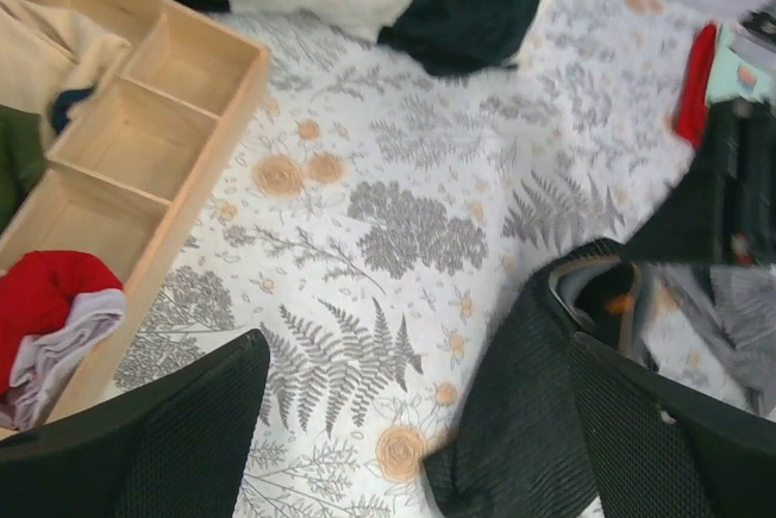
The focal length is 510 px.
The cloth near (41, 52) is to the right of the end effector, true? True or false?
False.
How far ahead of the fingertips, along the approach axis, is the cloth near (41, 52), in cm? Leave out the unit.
21.5
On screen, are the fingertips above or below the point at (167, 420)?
Above.
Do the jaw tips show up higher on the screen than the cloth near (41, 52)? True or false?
False.
